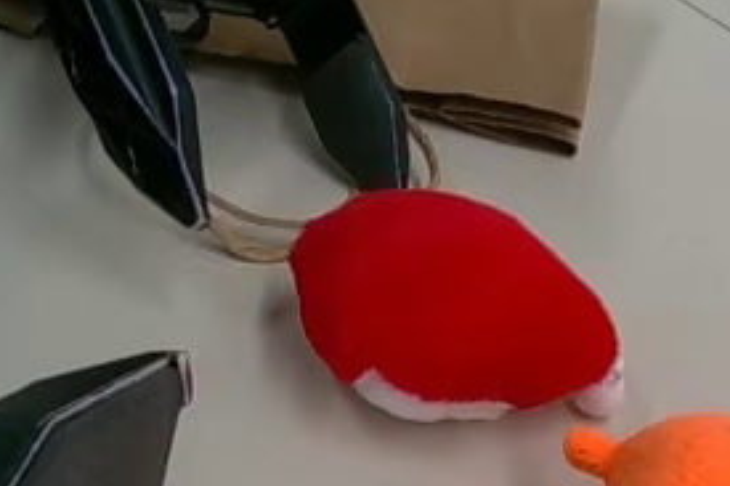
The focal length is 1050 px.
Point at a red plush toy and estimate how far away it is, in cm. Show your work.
Location: (439, 309)
Edge pixels: (299, 309), (599, 300)
Size in the image = √((599 - 299)² + (309 - 300)²) = 300 px
Real size ≈ 6.3 cm
Depth = focal length × real size / size in the image = 1050 × 6.3 / 300 = 22.1 cm
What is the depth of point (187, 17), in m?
0.29
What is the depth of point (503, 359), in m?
0.21
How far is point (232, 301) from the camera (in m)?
0.25
